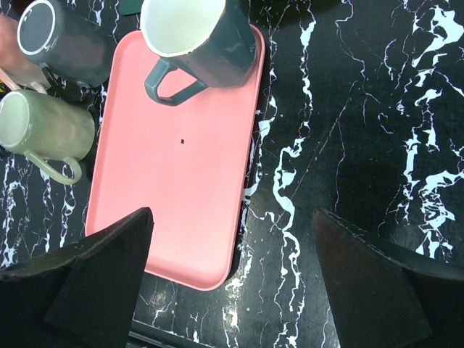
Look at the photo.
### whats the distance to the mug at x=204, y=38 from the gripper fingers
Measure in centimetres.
The mug at x=204, y=38 is located 14.7cm from the end effector's fingertips.

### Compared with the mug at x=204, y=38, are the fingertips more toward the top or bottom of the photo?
The fingertips are closer to the bottom edge than the mug at x=204, y=38.

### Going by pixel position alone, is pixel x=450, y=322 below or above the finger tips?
Pixel x=450, y=322 appears below the finger tips in the photo.

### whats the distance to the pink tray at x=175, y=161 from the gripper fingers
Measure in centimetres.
The pink tray is located 22.1cm from the end effector's fingertips.

